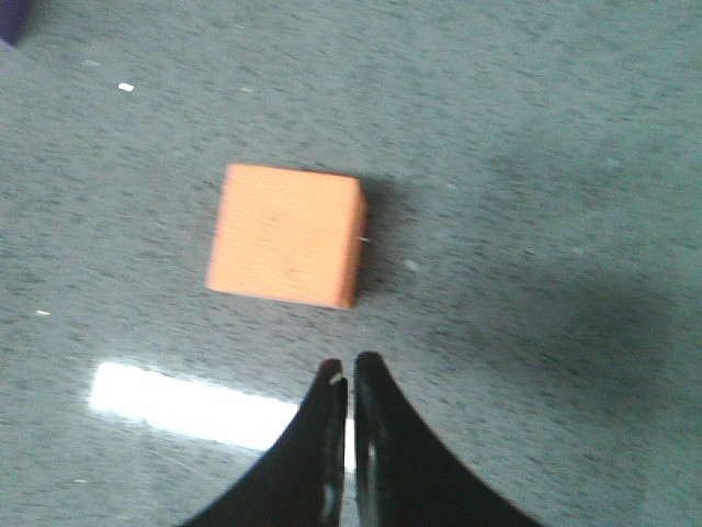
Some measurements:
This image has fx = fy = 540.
The distance from the camera to pixel (x=555, y=275) is 11.3 in.
Pixel (x=66, y=60) lies at roughly 13.0 in from the camera.
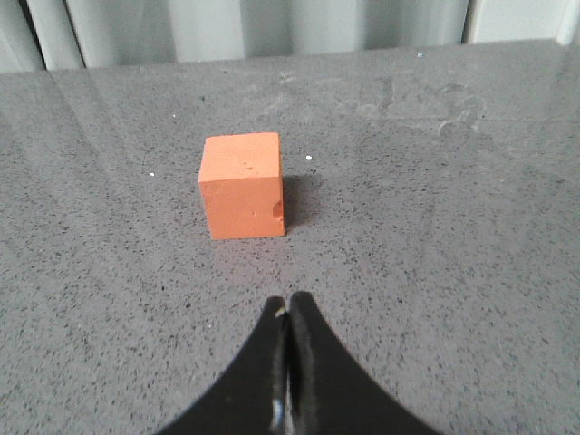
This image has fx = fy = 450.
The distance from the camera to pixel (x=169, y=47) is 24.7 in.
Pixel (x=563, y=359) lies at roughly 10.6 in from the camera.
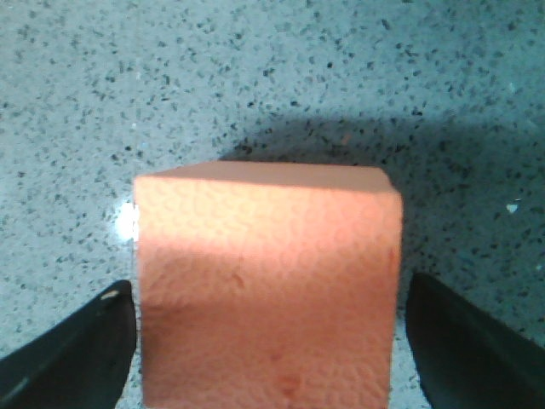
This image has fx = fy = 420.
The distance from the camera to pixel (x=511, y=113) is 5.4 in.
Pixel (x=237, y=20) lies at roughly 5.8 in from the camera.
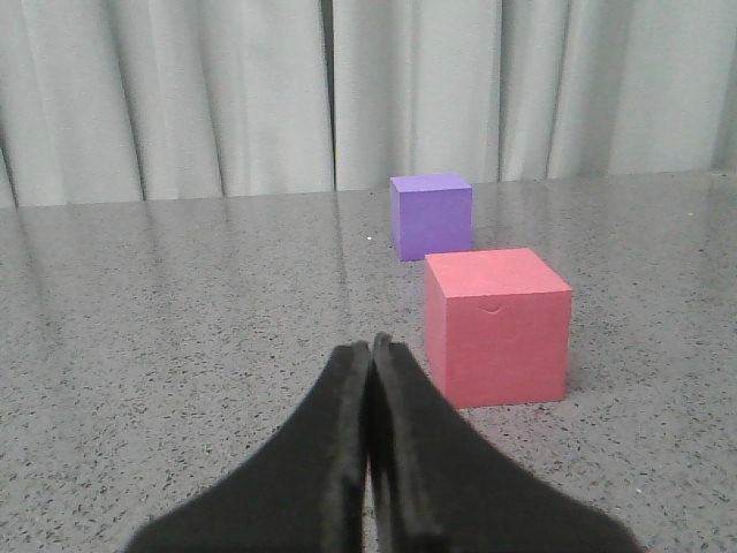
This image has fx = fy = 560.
The distance from the camera to pixel (x=597, y=70) is 27.5 in.
Pixel (x=143, y=28) lies at roughly 25.5 in from the camera.
